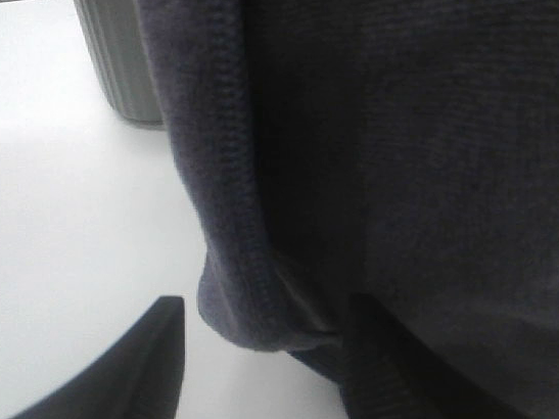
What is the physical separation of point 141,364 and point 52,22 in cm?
41.6

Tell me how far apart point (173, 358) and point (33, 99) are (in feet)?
1.03

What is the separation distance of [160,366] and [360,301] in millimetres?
44

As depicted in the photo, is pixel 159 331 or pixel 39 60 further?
pixel 39 60

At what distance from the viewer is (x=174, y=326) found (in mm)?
107

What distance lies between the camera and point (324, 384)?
0.21 meters

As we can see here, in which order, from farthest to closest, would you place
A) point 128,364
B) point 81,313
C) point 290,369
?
point 81,313 > point 290,369 > point 128,364

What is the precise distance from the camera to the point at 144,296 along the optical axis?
253 mm

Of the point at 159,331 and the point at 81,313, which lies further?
the point at 81,313

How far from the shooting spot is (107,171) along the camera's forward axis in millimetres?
312

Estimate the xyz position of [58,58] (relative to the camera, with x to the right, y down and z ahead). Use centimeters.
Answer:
(-17.1, -11.7, 39.1)

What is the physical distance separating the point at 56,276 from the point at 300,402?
0.458 ft

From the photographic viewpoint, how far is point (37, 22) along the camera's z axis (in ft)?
1.38

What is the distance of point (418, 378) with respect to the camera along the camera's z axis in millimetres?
83

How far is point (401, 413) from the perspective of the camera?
8.4 cm

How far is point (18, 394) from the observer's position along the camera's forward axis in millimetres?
223

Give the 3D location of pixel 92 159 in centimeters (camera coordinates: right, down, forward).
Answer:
(-11.7, -3.1, 31.8)

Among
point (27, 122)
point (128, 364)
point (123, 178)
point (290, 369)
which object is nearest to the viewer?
point (128, 364)

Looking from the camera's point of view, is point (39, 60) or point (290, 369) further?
point (39, 60)

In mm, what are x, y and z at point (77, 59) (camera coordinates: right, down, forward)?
(-156, -116, 390)

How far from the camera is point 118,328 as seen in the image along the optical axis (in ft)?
0.80
